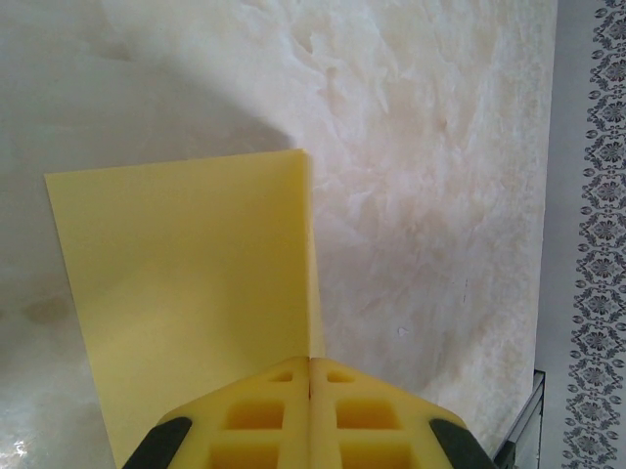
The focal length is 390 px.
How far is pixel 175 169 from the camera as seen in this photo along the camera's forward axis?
0.421 feet

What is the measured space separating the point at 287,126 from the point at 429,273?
0.564ft

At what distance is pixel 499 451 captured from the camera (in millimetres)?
482

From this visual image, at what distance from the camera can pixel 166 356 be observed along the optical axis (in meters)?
0.129

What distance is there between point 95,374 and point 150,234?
0.045 metres

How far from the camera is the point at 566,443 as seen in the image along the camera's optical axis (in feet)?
2.123

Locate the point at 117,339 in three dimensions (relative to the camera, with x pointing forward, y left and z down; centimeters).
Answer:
(11.8, 5.8, 3.1)

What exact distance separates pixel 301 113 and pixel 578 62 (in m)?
0.640

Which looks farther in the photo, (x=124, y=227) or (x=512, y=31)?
(x=512, y=31)

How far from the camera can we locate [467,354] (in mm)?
360

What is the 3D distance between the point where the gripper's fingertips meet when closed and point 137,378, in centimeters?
6.3

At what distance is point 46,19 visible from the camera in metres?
0.099

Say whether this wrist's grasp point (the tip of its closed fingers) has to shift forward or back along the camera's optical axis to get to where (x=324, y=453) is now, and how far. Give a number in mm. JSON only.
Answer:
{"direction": "back", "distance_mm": 39}

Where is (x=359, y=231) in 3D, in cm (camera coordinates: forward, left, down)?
(21.2, -2.9, -0.4)

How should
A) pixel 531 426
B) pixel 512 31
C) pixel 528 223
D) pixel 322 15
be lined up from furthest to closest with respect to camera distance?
pixel 531 426
pixel 528 223
pixel 512 31
pixel 322 15

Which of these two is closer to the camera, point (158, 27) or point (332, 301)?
point (158, 27)

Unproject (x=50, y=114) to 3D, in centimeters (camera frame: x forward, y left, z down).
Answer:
(10.1, 6.8, -3.3)

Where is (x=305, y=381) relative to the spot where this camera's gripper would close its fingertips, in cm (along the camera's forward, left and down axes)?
(-1.6, 0.1, -0.5)

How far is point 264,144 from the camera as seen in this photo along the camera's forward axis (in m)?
0.157

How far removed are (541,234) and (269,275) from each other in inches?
21.47

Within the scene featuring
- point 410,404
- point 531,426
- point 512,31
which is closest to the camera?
point 410,404

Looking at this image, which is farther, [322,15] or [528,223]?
[528,223]

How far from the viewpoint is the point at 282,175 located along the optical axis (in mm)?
164

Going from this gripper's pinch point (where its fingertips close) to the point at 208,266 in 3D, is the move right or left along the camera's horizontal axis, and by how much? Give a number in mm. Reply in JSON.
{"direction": "left", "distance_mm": 36}

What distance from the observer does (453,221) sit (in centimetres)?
31.1

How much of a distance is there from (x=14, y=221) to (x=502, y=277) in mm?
444

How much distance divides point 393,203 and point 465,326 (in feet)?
0.582
